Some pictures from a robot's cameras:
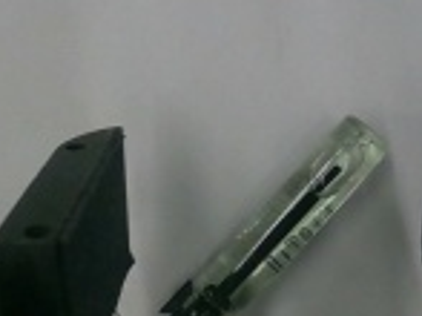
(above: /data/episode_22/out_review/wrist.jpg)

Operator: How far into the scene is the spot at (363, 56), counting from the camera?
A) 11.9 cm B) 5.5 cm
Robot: A
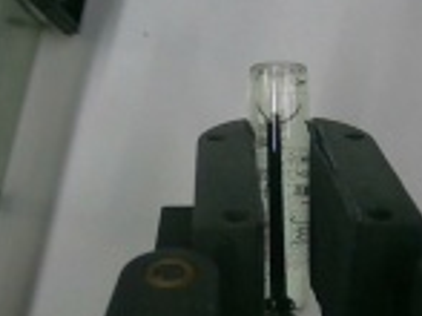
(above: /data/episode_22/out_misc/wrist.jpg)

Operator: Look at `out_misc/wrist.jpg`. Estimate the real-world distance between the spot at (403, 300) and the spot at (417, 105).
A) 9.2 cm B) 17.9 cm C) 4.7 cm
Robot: A
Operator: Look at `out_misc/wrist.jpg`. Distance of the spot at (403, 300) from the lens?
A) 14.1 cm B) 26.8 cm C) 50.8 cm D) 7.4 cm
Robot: D
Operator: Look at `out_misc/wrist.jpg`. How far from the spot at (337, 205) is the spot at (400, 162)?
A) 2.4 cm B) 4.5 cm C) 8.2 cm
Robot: C
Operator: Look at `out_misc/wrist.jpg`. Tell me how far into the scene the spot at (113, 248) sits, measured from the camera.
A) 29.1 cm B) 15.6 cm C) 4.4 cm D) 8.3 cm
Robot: B
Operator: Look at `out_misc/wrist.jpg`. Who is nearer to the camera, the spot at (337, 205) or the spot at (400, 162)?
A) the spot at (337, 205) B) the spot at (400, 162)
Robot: A
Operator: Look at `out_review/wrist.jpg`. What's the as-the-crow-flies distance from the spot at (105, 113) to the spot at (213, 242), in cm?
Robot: 3.3 cm
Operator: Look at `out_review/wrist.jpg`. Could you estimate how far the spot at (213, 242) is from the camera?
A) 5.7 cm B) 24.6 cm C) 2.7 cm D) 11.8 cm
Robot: D
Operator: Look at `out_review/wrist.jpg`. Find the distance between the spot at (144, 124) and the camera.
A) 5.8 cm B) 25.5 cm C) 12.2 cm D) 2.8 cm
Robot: C
